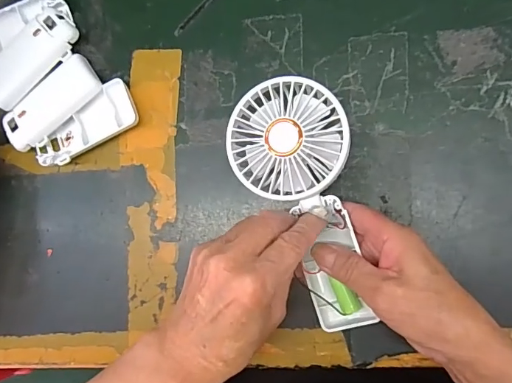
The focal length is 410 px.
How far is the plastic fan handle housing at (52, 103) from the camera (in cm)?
36.0
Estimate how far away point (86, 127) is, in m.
0.347
